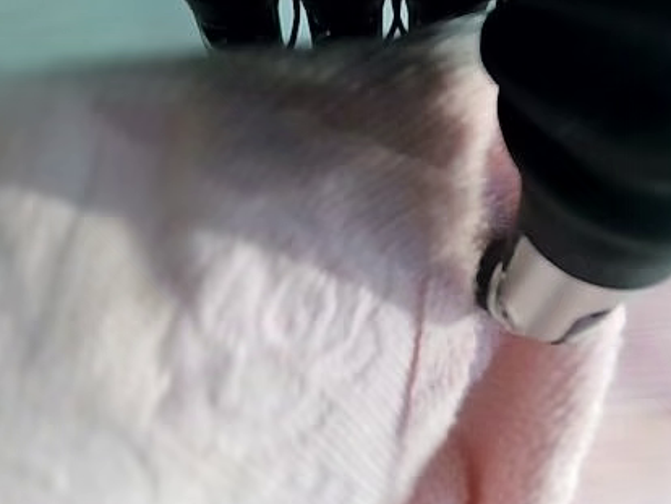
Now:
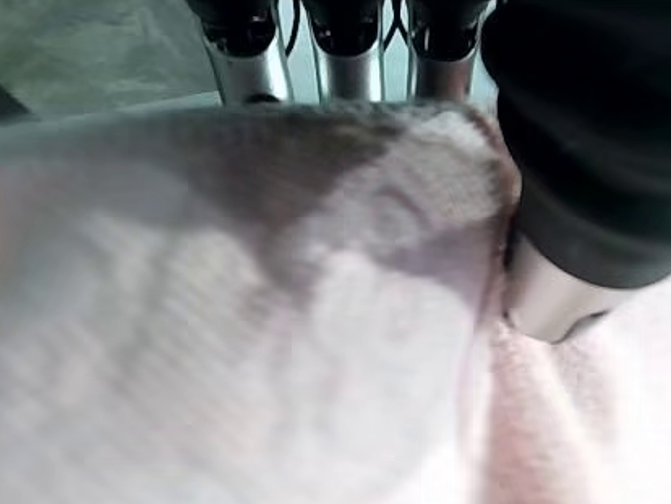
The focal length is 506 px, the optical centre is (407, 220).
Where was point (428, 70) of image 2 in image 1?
moved
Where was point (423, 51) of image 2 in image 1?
moved
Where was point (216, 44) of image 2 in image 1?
on the gripper
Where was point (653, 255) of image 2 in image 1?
on the gripper
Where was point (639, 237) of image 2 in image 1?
on the gripper
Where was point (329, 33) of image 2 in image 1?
on the gripper
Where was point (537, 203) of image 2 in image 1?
on the gripper
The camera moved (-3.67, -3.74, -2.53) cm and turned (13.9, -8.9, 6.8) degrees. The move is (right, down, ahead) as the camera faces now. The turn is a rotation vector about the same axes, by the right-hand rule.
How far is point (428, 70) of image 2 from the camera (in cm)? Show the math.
Same point in image 1: it moved, so can't triangulate
Depth ≈ 12.5 cm
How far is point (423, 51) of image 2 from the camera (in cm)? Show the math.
Same point in image 1: it moved, so can't triangulate
Depth ≈ 12.3 cm
